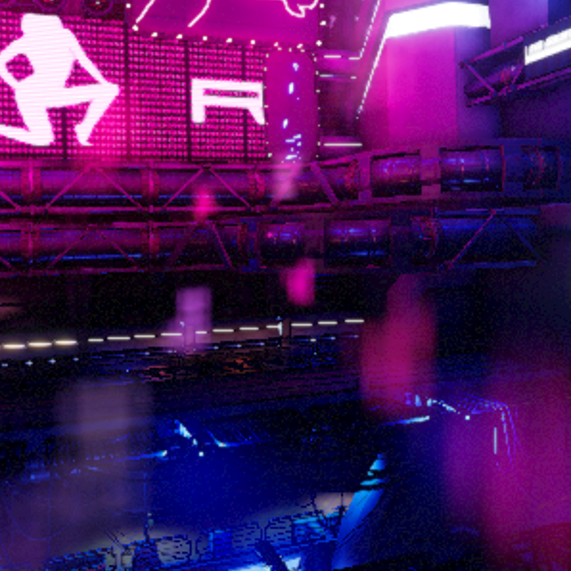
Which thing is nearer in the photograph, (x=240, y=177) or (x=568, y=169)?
(x=568, y=169)

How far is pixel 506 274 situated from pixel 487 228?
3862 mm

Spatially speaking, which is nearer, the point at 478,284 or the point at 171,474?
the point at 478,284

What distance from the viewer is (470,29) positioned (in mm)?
28749

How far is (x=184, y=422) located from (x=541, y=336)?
13.3m

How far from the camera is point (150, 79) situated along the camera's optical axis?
27.6 m

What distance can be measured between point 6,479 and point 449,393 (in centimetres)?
1389

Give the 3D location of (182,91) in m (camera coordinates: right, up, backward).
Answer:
(-4.94, 9.32, -28.23)

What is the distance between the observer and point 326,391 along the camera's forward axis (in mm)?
19758

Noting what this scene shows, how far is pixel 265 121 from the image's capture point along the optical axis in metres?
29.7

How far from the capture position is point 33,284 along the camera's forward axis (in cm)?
2825

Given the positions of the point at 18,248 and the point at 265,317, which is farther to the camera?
the point at 265,317

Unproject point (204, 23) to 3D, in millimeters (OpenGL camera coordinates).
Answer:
(-3971, 12643, -28359)

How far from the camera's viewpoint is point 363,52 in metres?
32.0

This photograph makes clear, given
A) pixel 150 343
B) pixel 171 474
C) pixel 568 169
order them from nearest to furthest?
1. pixel 568 169
2. pixel 150 343
3. pixel 171 474

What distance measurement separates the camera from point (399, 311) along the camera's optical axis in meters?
26.3

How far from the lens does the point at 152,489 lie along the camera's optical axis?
3108 centimetres

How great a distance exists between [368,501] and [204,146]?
17.3 m

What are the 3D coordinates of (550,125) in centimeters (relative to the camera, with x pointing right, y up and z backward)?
(1141, 705, -2696)

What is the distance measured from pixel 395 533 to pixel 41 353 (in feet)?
56.5

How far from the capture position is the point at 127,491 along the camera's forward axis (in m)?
30.6

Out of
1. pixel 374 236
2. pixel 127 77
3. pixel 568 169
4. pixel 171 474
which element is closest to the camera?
pixel 374 236

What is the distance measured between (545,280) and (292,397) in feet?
37.1
